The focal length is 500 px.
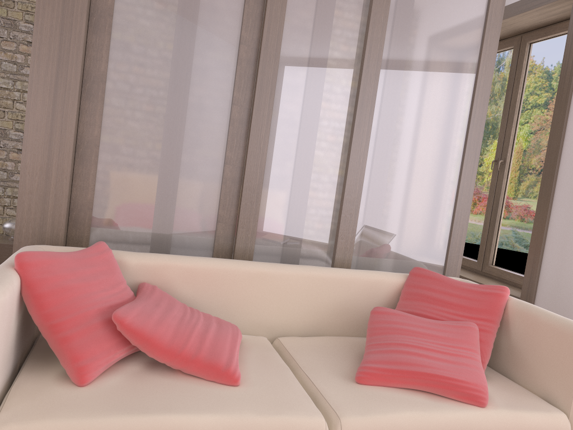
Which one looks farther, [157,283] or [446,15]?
[446,15]

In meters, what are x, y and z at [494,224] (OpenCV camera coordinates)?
(1.95, 0.09, 4.65)

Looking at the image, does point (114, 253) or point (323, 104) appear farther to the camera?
point (323, 104)

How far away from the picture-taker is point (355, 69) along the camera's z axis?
263cm

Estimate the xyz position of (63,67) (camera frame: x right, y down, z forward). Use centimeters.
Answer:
(-97, -64, 215)

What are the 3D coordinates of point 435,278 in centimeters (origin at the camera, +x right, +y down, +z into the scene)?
(73, 31, 243)

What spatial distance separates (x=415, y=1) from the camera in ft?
8.62

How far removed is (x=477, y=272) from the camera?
190 inches

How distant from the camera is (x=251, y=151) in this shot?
2.50m

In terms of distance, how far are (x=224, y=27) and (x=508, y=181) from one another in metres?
3.22

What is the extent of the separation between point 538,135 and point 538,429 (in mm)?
3128

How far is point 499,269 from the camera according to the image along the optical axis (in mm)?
4516

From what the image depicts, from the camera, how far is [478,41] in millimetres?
2767

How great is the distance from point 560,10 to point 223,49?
9.91 feet

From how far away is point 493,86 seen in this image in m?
4.89

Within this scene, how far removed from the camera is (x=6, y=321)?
4.79ft

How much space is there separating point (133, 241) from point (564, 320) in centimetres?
195

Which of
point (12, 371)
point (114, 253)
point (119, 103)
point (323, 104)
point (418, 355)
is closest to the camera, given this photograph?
point (12, 371)

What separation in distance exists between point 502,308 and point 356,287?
2.18ft

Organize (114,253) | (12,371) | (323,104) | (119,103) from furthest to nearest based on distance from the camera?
1. (323,104)
2. (119,103)
3. (114,253)
4. (12,371)

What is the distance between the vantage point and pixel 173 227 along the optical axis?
2.49 m

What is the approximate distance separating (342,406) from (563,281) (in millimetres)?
2527

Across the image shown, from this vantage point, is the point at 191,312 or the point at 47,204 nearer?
the point at 191,312
